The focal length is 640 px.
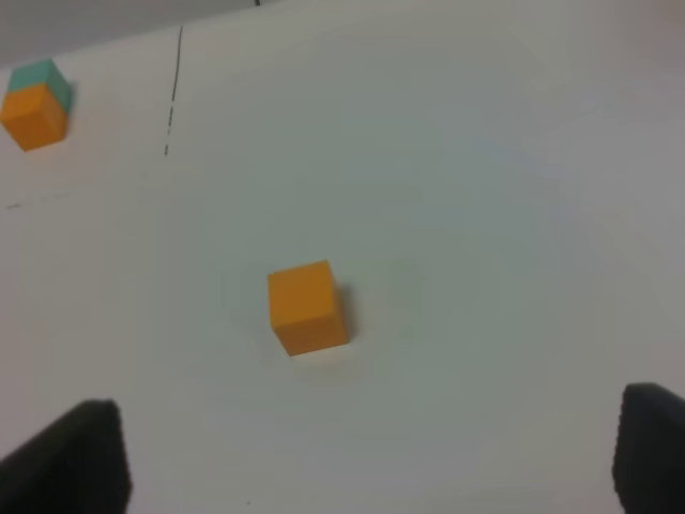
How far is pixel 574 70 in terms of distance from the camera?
0.533 metres

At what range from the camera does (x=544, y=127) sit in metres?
0.496

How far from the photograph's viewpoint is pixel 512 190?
0.462 metres

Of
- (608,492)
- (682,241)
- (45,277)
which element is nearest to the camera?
(608,492)

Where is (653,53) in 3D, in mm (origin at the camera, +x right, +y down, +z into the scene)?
(254, -169, 528)

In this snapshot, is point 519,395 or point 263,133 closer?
point 519,395

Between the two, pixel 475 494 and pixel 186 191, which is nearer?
pixel 475 494

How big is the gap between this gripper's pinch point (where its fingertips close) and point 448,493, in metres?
0.241

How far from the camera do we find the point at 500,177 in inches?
18.59

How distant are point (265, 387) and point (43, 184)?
0.313 metres

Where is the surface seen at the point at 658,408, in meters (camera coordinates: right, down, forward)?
(0.051, 0.024, 0.105)

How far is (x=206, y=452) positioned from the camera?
1.243ft

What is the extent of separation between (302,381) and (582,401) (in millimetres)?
161

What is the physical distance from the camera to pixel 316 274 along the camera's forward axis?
39.5cm

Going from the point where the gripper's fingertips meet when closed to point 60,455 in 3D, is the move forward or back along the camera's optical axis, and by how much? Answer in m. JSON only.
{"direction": "back", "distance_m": 0.024}

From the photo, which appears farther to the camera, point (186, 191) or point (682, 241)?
point (186, 191)

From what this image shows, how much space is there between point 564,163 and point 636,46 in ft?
0.495

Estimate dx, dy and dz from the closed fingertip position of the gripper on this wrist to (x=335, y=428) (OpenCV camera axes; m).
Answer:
(-0.007, 0.066, 0.252)

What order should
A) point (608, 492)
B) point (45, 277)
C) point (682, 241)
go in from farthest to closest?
point (45, 277) > point (682, 241) > point (608, 492)

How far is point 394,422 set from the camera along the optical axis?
1.205 feet

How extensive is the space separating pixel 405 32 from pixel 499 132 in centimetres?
17.4

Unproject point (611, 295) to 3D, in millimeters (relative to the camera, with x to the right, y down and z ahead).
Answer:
(164, 20, 393)

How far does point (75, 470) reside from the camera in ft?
0.327

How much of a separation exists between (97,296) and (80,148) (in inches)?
7.44

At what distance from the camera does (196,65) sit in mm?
649

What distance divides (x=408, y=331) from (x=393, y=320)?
13 millimetres

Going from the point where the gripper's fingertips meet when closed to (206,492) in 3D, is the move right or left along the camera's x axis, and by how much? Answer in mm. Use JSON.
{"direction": "left", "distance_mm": 80}
